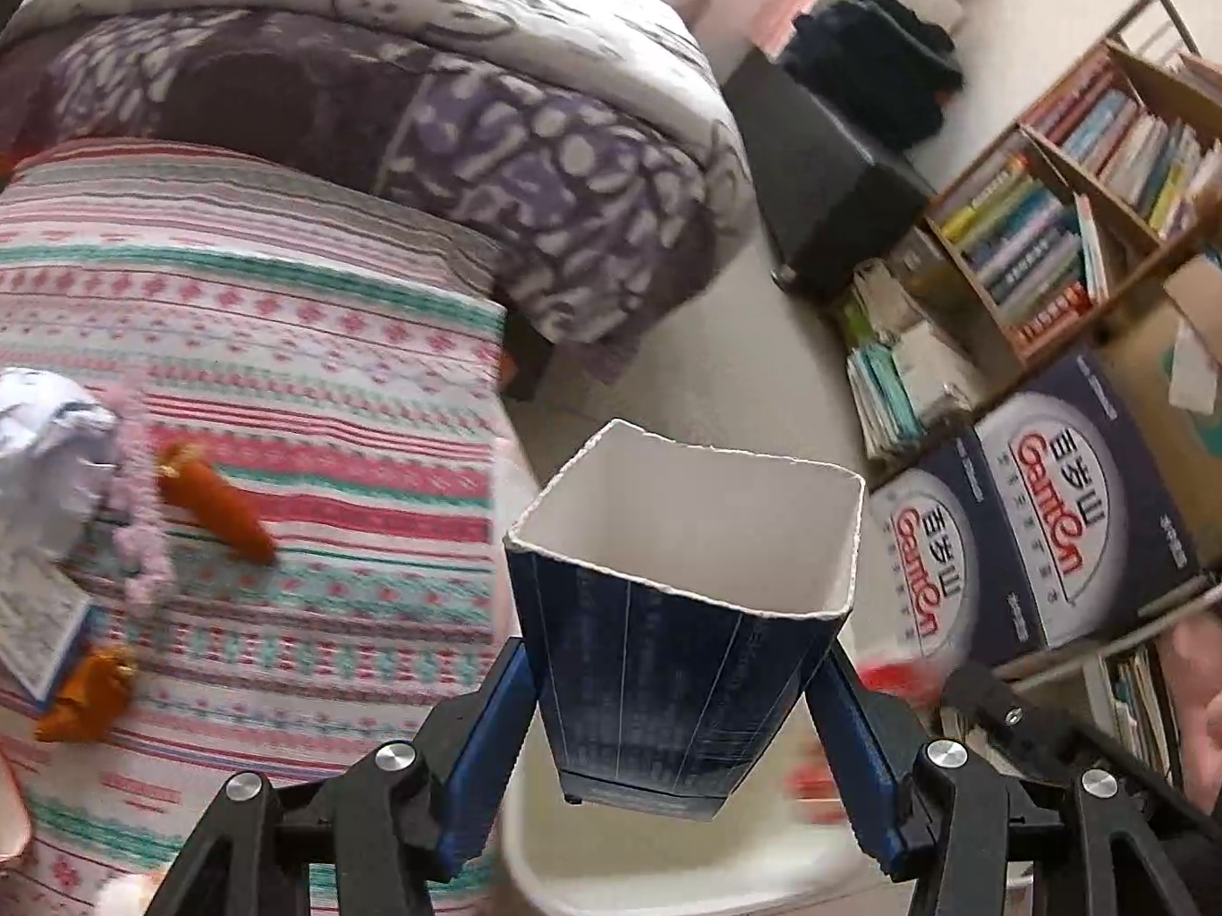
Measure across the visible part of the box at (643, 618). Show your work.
Actual span: about 5.2 cm
Endpoints: (513, 591), (824, 657)
Span in pixels = sqrt((824 - 513)^2 + (657 - 591)^2) = 318 px
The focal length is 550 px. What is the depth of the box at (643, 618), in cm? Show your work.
Depth = focal length * actual span / span in pixels = 550 * 5.2 / 318 = 9.0 cm
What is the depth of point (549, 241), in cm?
40.2
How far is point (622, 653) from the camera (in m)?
0.09
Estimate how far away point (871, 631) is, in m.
0.77
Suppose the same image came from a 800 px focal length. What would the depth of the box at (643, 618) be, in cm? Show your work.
Depth = focal length * actual span / span in pixels = 800 * 5.2 / 318 = 13.1 cm
